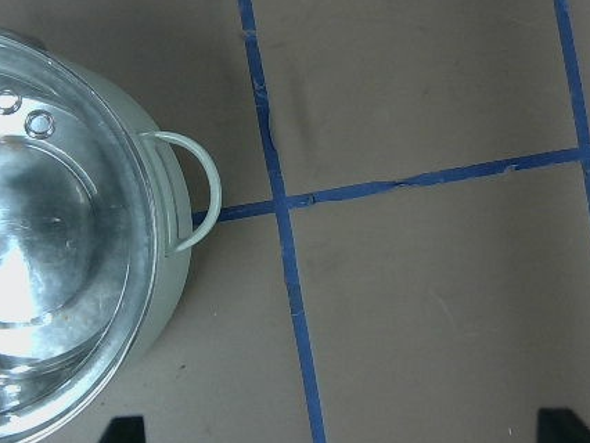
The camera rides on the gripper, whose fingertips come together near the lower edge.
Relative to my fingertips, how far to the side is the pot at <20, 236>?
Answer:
Left by 19.2 cm.
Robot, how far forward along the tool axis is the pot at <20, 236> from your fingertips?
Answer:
Roughly 26.8 cm.
